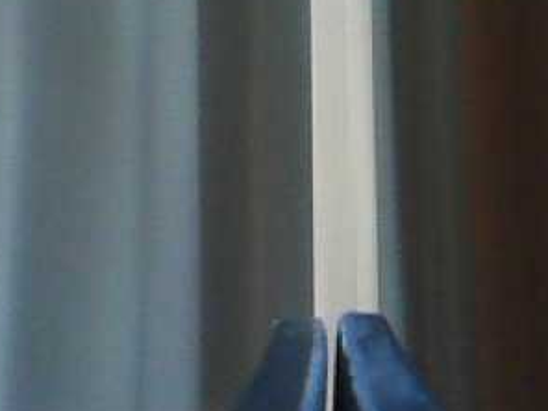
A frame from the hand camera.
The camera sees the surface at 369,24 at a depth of 0.275 m.
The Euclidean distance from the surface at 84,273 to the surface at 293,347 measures 0.665 m.
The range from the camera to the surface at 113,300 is 0.752 m.
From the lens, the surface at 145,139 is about 0.791 m away.
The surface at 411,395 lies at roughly 0.095 m from the camera.
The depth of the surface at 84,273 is 0.753 m.
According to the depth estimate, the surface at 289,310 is 0.644 m from the camera.
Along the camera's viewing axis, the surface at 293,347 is 0.107 m out.
